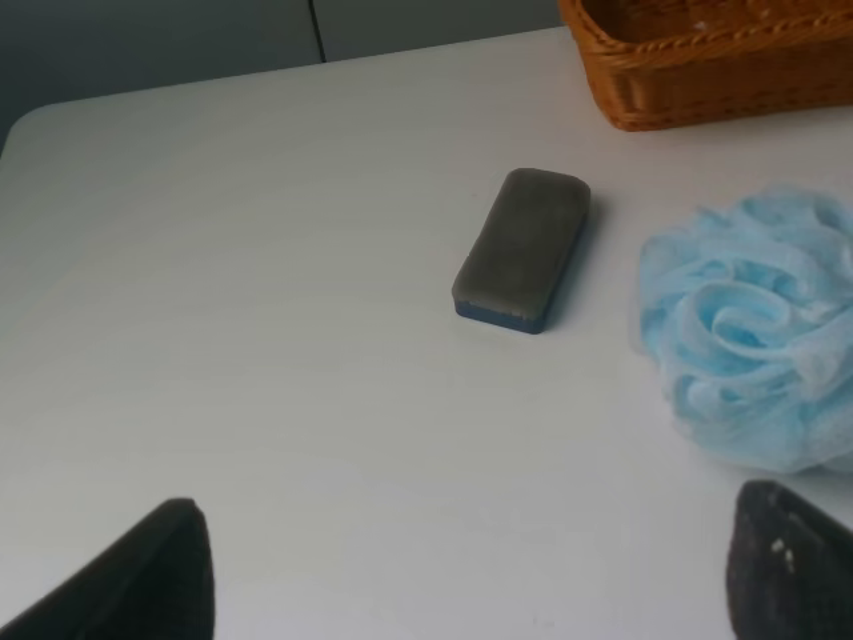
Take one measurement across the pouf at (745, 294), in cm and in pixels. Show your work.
Real span ~ 12.2 cm
Edges: (745, 198), (745, 464)
Span in pixels = 464 - 198 = 266 px
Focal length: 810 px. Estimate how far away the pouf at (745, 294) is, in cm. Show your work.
Depth = focal length * real span / span in pixels = 810 * 12.2 / 266 = 37.2 cm
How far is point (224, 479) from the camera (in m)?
0.43
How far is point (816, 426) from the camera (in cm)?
33.9
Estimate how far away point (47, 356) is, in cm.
49.8
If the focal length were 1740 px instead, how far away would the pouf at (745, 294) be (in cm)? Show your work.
Depth = focal length * real span / span in pixels = 1740 * 12.2 / 266 = 79.8 cm
